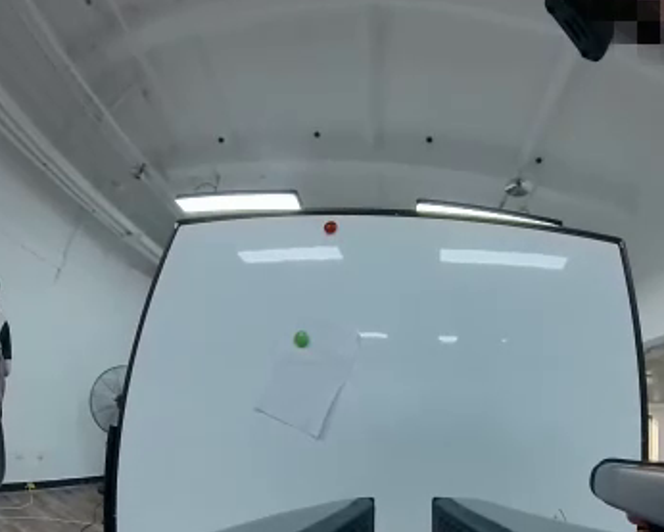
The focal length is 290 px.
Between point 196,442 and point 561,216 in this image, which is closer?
point 196,442

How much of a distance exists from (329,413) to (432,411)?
188mm

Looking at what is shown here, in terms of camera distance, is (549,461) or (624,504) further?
(549,461)

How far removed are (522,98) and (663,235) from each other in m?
2.223

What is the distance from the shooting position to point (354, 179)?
3.518 metres

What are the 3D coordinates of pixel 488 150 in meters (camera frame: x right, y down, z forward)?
(1.506, -1.277, 2.749)

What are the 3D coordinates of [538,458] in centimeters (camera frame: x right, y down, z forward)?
(34.2, 31.6, 33.1)

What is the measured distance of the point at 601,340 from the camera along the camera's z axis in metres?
0.400

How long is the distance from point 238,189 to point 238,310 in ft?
12.063

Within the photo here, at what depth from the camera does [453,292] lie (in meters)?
0.536

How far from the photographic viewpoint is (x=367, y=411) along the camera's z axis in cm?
46.1

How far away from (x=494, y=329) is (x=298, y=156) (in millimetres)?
3345

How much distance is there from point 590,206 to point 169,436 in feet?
13.701

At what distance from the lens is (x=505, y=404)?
398mm

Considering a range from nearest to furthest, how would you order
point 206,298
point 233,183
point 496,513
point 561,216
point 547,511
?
point 496,513 → point 547,511 → point 206,298 → point 561,216 → point 233,183

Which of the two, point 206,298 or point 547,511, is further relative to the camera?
point 206,298

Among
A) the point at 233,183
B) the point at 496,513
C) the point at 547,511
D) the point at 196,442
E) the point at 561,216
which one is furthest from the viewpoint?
the point at 233,183

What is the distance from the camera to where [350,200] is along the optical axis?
3768 millimetres

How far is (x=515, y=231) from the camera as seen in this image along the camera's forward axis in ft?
1.893

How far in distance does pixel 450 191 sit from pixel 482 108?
108.3 centimetres

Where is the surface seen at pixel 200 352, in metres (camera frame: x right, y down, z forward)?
(-0.296, 0.174, 0.628)

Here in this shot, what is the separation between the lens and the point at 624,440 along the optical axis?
0.937 ft

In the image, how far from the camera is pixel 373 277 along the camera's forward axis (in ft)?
1.973
